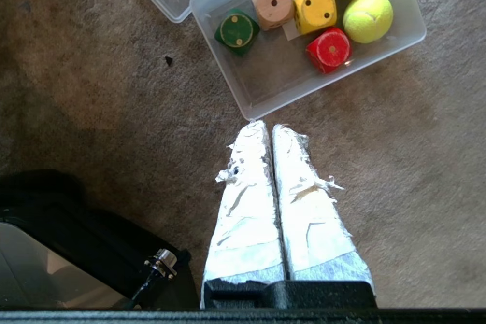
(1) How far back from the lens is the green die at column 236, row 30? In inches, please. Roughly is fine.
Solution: 17
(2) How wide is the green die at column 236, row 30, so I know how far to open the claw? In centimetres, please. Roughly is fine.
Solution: 5
